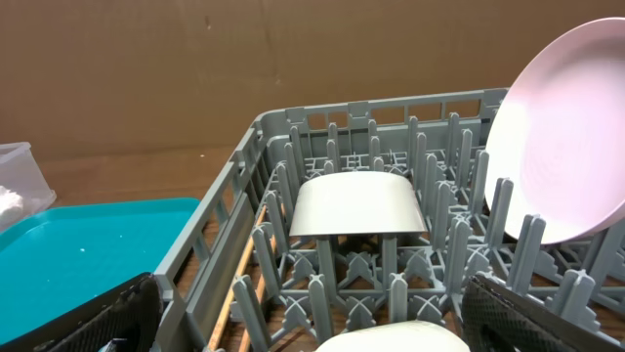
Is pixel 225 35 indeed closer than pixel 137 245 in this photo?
No

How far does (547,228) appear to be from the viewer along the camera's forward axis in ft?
0.870

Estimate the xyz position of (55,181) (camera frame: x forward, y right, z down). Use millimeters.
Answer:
(624, -506, 13)

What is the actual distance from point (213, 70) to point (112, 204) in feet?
0.937

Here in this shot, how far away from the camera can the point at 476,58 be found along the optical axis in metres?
0.524

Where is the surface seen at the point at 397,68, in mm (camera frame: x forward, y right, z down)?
(545, 152, -182)

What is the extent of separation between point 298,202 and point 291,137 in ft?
0.750

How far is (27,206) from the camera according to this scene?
49.4 centimetres

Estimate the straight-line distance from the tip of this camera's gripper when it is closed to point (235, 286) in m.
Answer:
0.129

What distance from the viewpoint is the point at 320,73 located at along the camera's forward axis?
56.3 cm

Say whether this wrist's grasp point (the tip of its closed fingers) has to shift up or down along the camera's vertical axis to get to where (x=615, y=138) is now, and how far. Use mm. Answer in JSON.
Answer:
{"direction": "up", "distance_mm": 63}

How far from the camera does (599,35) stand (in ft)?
0.816

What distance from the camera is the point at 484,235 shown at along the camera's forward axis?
31.0 centimetres

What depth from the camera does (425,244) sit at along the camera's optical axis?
32.3cm

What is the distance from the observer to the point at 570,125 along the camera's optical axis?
0.281 m

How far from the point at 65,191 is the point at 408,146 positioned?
0.607 meters

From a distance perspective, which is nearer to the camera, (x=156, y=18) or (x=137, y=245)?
(x=137, y=245)

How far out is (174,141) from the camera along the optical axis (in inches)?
26.32

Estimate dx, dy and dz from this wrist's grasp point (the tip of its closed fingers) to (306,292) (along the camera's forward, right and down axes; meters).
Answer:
(0.186, -0.003, 0.070)

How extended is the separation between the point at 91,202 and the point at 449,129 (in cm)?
57.4

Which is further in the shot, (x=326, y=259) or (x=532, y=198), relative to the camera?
(x=532, y=198)

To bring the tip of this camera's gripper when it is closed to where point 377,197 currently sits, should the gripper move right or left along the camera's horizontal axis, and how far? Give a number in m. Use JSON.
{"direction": "right", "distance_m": 0.050}

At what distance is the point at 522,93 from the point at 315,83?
33.4cm

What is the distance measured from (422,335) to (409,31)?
48.2 centimetres

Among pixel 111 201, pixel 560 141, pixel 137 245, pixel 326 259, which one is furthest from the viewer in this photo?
pixel 111 201

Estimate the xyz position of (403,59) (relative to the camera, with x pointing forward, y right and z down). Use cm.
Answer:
(53.6, 16.0, -19.6)

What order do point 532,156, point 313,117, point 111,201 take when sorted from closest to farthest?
1. point 532,156
2. point 313,117
3. point 111,201
